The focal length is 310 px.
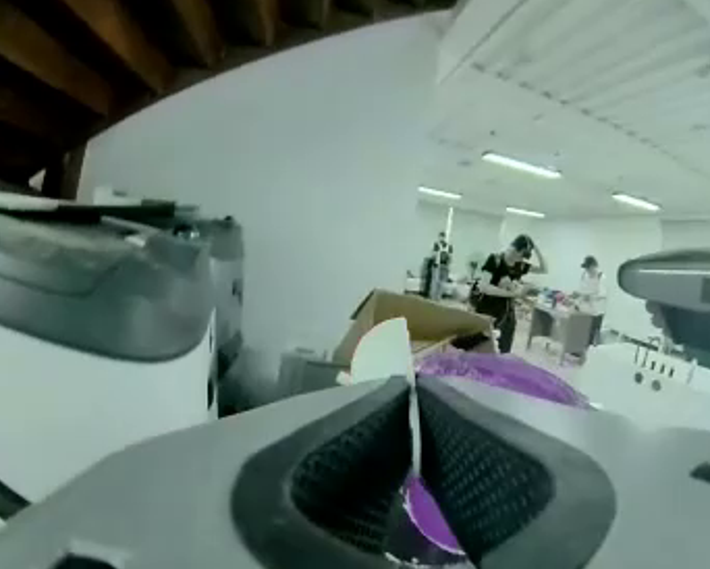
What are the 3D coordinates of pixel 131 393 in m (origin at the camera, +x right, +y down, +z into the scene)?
(-0.238, 0.123, 0.309)

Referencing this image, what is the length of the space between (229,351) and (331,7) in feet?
5.395

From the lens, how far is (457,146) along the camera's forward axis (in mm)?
3706

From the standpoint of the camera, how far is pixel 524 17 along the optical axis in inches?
50.94

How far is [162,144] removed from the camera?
130.5 centimetres

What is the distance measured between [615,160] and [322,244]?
3820mm

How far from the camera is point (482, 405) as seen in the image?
0.293ft

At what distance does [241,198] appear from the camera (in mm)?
1423

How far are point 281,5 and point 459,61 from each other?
1205 millimetres

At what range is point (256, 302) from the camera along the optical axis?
1547mm

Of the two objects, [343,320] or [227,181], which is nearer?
[227,181]

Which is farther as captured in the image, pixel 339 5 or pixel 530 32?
pixel 530 32

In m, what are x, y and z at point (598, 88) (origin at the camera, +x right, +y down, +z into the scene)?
(1.944, -1.515, 1.730)

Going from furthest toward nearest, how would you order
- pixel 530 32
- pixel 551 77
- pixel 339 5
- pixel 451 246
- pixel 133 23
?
pixel 451 246 → pixel 551 77 → pixel 530 32 → pixel 339 5 → pixel 133 23

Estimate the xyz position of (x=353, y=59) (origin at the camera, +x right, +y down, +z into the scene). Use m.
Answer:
(-0.036, -1.126, 1.332)

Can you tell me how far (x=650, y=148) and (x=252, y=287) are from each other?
4.027 meters

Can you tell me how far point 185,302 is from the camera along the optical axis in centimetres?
41.8

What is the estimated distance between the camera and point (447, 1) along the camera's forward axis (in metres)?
1.259

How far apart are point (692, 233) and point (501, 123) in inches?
171.85

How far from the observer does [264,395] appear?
1.677 metres

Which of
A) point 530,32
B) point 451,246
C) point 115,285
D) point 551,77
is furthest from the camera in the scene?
point 451,246

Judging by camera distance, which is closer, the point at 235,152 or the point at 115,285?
the point at 115,285

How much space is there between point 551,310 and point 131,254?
4920mm
